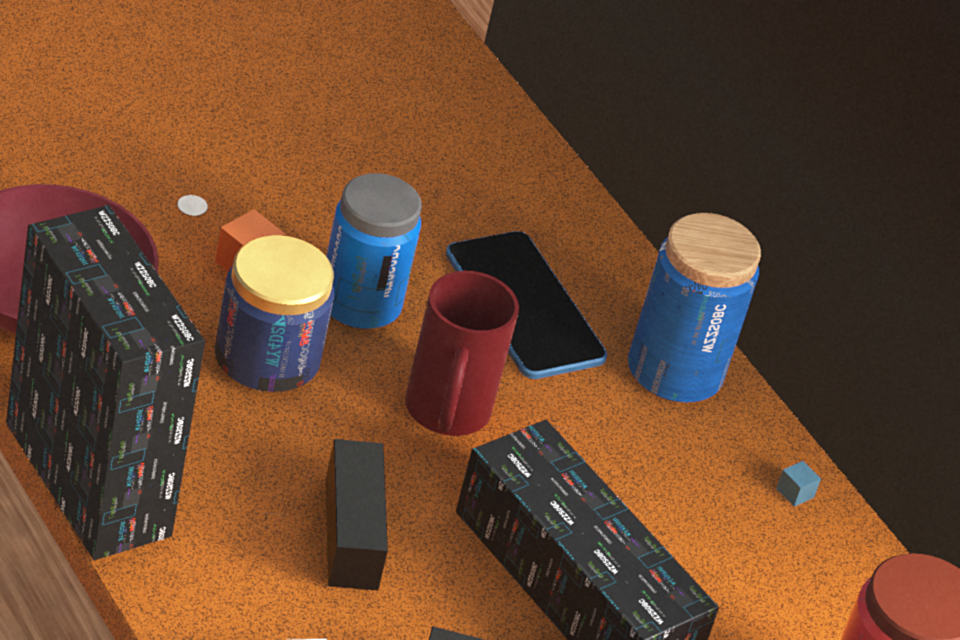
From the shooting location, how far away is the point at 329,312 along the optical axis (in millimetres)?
2283

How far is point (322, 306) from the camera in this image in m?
2.271

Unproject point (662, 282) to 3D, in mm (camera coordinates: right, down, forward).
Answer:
(139, -29, 2319)

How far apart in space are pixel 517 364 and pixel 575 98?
54.1cm

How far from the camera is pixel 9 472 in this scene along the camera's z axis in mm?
3312

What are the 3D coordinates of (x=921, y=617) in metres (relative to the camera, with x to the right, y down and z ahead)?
(0.297, 0.200, 2.055)

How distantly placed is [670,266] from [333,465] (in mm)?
306

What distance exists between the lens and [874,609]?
2.059 meters

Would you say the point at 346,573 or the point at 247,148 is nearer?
the point at 346,573

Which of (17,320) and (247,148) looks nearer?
(17,320)

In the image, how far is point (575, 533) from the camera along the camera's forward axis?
2163 millimetres

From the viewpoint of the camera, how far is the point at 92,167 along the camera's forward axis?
2459 millimetres

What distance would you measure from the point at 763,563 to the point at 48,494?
0.530 m

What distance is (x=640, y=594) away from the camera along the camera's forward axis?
6.993 ft

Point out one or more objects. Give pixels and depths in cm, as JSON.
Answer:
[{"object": "jar", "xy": [275, 314], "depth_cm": 225.3}, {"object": "mug", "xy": [461, 352], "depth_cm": 224.0}]

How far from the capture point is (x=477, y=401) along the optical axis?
2291 millimetres

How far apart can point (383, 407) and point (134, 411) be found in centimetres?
30.2

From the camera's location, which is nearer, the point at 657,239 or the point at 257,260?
the point at 257,260
